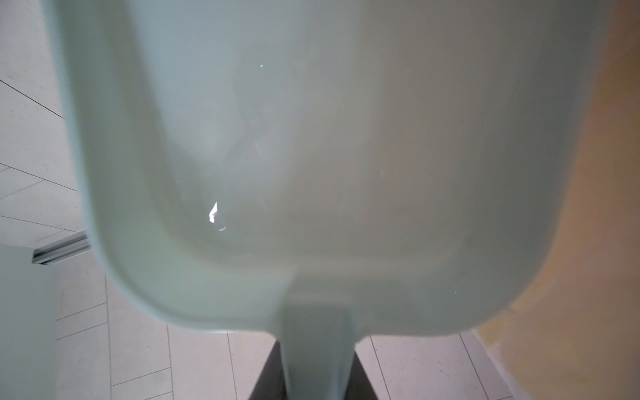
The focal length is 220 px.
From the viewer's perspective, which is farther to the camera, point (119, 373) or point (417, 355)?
point (119, 373)

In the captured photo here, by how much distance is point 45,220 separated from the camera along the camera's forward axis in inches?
17.09

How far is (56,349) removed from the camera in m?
0.469

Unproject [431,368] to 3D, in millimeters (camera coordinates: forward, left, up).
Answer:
(336, -183, -220)

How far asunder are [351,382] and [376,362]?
0.351 metres

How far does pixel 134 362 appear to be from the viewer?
1.442ft

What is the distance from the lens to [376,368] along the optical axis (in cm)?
35.2

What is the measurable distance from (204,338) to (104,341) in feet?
0.731

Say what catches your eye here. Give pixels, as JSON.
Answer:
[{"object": "pale blue dustpan", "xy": [311, 156]}]

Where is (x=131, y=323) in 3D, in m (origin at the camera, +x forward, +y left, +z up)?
(0.462, 0.371, -0.217)

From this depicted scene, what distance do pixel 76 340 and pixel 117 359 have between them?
0.109 m

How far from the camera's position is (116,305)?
1.567 ft

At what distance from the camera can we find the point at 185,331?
44.3 cm

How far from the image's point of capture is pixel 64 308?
49.1 centimetres

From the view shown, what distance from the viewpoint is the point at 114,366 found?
443mm

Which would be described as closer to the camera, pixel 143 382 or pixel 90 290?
pixel 143 382

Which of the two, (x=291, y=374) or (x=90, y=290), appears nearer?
(x=291, y=374)

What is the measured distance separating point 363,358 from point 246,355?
21.1cm
